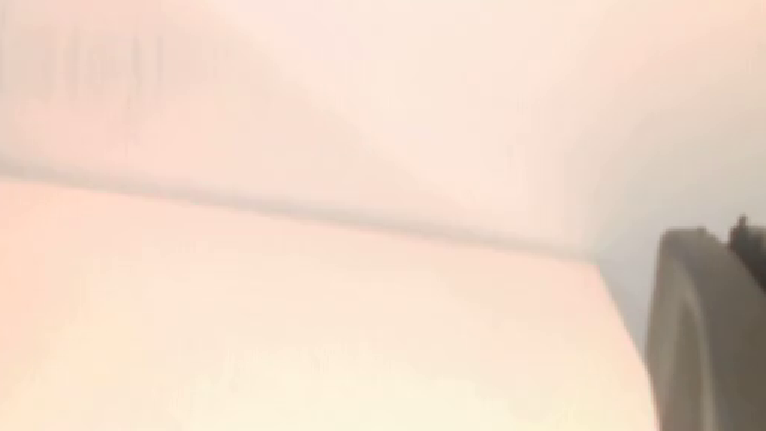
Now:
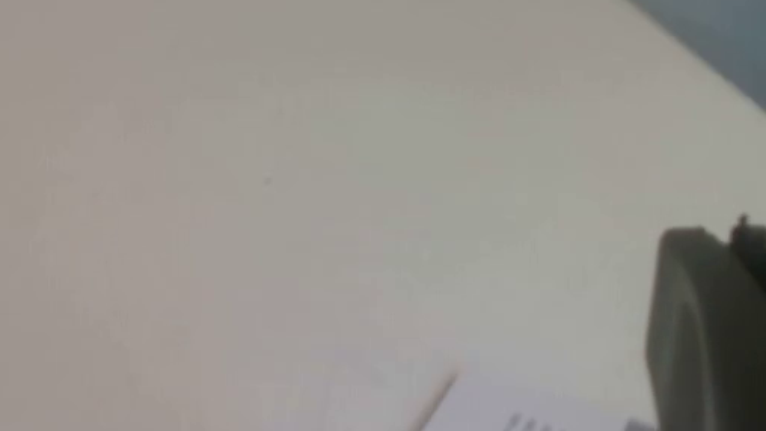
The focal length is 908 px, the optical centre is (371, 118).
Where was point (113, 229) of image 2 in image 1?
out of view
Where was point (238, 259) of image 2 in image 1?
out of view
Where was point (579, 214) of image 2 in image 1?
out of view
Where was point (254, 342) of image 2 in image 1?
out of view
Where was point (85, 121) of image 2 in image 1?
out of view
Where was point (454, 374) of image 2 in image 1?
out of view
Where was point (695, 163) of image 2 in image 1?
out of view
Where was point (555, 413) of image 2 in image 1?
out of view
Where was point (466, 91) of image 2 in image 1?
out of view
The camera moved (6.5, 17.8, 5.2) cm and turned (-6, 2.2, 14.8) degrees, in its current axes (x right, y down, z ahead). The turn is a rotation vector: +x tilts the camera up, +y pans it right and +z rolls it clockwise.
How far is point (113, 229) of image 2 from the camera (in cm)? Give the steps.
Match in image 1: out of view, so can't triangulate
Depth by eye ≈ 40.2 cm
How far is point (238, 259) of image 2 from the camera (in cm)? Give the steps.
Match in image 1: out of view, so can't triangulate
Depth by eye ≈ 38.3 cm
